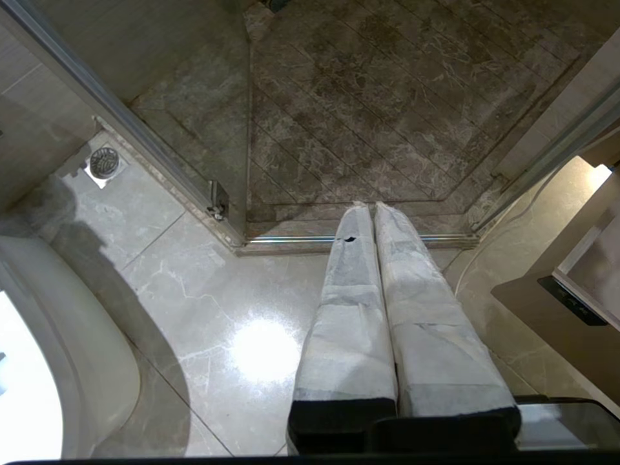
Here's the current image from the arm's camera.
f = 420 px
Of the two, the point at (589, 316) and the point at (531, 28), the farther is the point at (531, 28).
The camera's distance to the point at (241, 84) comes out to 1.036 m.
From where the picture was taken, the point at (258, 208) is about 1.075 m away.
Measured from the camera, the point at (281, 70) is 1.173 m away.
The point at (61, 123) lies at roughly 1.084 m from the camera.
